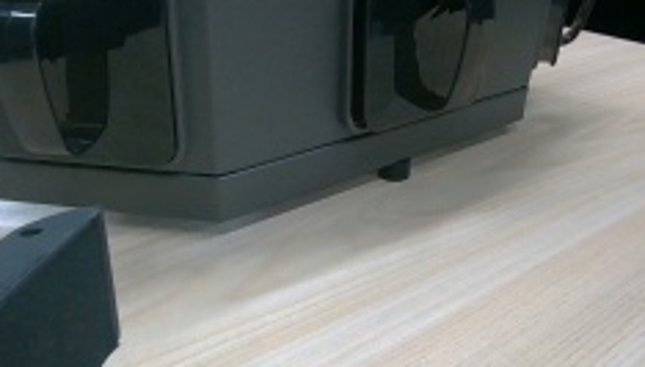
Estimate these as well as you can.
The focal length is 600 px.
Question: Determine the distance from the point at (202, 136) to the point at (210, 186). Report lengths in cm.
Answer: As the crow flies, the point at (202, 136) to the point at (210, 186) is 1.6 cm.

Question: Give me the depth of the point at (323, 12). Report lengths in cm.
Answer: The range from the camera to the point at (323, 12) is 17.8 cm.

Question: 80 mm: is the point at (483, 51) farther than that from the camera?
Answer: yes

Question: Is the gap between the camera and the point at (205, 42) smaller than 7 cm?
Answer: no

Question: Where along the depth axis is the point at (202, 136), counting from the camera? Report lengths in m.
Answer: The camera is separated from the point at (202, 136) by 0.171 m.

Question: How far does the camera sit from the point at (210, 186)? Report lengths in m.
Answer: From the viewpoint of this photo, the point at (210, 186) is 0.178 m away.

